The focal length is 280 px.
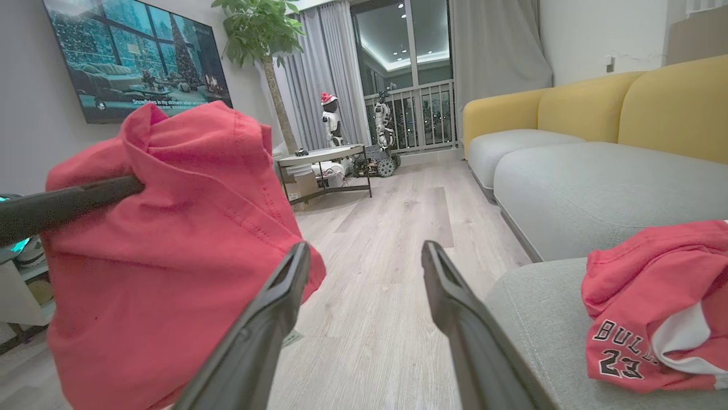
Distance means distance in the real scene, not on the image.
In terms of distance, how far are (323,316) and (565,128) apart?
2094mm

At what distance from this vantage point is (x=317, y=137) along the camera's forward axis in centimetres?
374.3

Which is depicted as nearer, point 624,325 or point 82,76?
point 624,325

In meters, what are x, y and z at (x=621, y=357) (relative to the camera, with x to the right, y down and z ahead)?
(0.233, 0.138, 0.247)

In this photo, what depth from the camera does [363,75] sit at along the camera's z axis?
12.956ft

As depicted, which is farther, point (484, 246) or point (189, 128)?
point (484, 246)

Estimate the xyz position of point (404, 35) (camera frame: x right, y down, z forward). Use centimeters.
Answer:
(55.4, -224.2, 373.2)

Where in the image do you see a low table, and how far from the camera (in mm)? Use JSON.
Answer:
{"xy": [325, 154], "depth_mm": 2314}

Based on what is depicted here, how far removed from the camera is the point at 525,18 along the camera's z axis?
304.4cm

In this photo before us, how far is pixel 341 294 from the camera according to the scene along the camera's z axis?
115.6 centimetres

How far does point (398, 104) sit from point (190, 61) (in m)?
2.569

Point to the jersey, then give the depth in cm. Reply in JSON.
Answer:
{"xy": [654, 307], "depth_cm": 23.9}

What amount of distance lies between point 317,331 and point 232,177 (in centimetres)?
87.7

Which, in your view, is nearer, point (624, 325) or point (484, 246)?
point (624, 325)

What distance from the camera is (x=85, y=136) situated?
4.943ft

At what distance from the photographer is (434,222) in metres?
1.700

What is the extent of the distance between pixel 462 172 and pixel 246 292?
288.9 cm

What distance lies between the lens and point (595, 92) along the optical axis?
161.2 centimetres

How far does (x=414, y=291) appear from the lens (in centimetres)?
107.6
